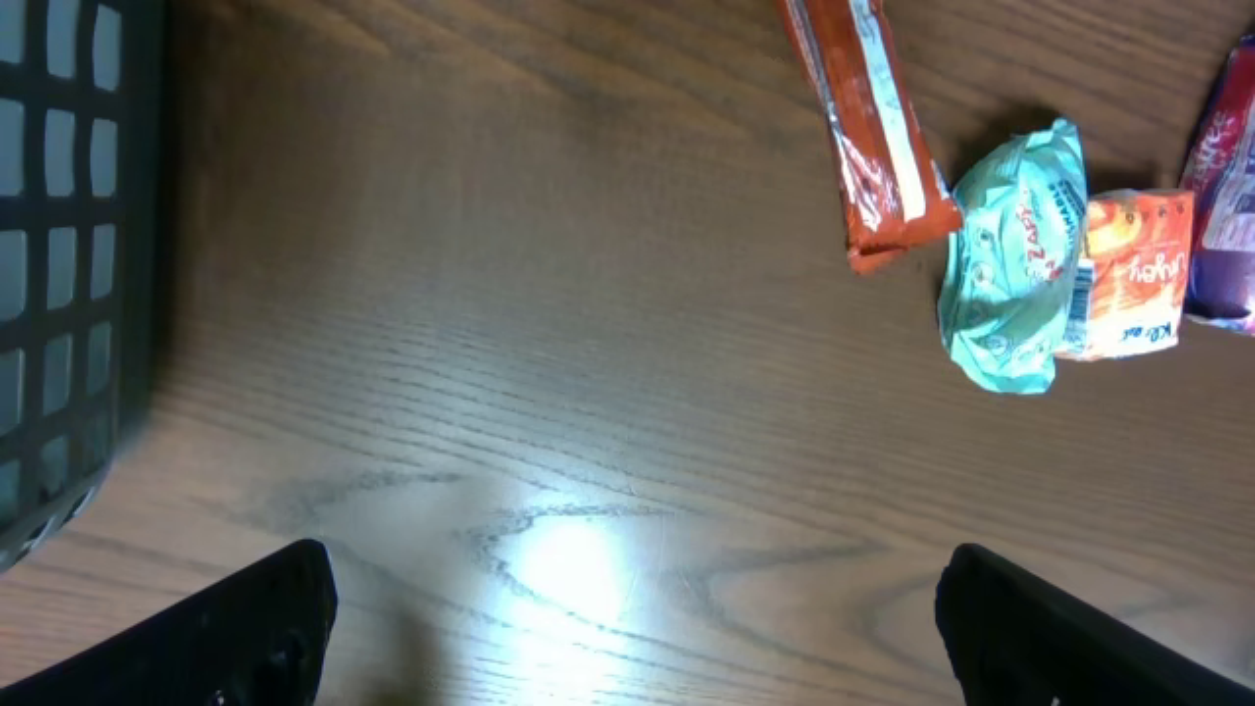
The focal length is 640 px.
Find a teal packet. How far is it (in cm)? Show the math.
Position in the image: (1022, 195)
Edges: (991, 389), (1031, 135)
Size in pixels = sqrt((1031 - 991)**2 + (389 - 135)**2) = 257 px
True size ~ 11.3 cm
Distance from the camera = focal length * true size / size in pixels = 640 * 11.3 / 257 = 28.1 cm
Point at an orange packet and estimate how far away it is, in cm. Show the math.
Position in the image: (1134, 255)
Edges: (1115, 358), (1145, 192)
Size in pixels = sqrt((1145 - 1115)**2 + (358 - 192)**2) = 169 px
True size ~ 7.4 cm
Distance from the camera = focal length * true size / size in pixels = 640 * 7.4 / 169 = 28.0 cm
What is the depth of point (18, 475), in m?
0.195
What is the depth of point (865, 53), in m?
0.255
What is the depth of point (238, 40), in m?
0.263
